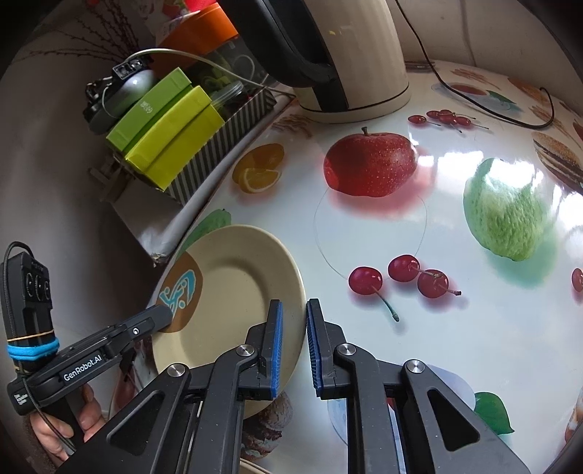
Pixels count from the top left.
<question>What's the as-the-crow-flies distance from the spot at pixel (145, 123) to the spot at pixel (109, 175) (cm)?</question>
<answer>59.8 centimetres.</answer>
<question>What distance separates the spot at pixel (117, 331) from the camera (cm)?</question>
<answer>11.4 centimetres.</answer>
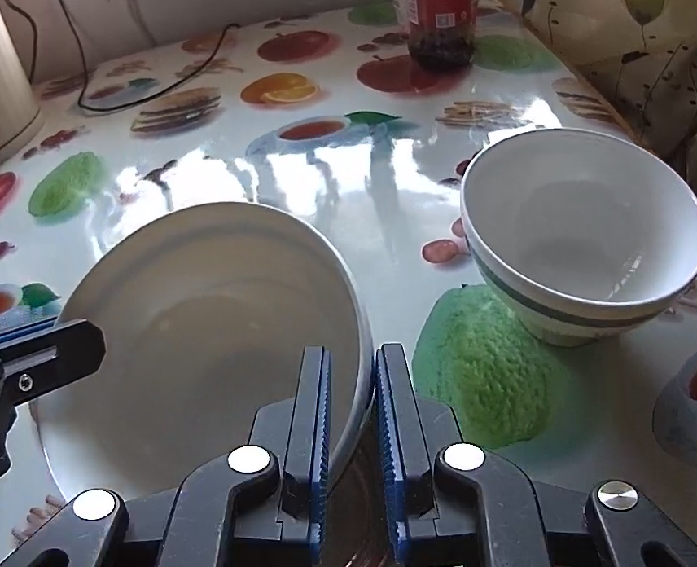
<question>What's the as-the-crow-flies distance from the spot at pixel (271, 78) to the spot at pixel (673, 350) (cm)?</question>
<answer>42.6 centimetres.</answer>
<question>What distance separates the spot at pixel (250, 265) from the camera (cm)?</question>
<answer>16.2 centimetres.</answer>
